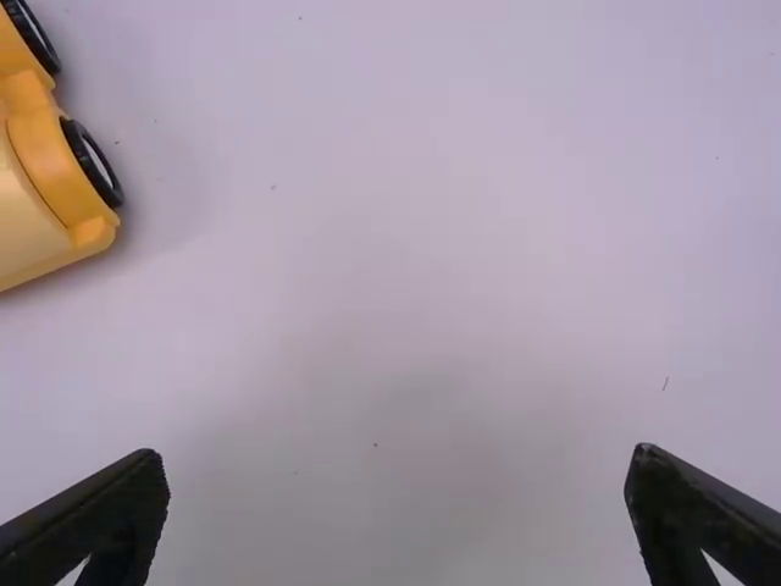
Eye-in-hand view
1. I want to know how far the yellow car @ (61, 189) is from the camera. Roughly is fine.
13 cm from the camera.
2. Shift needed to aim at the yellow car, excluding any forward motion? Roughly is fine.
9 cm to the left and 4 cm up in the tool frame.
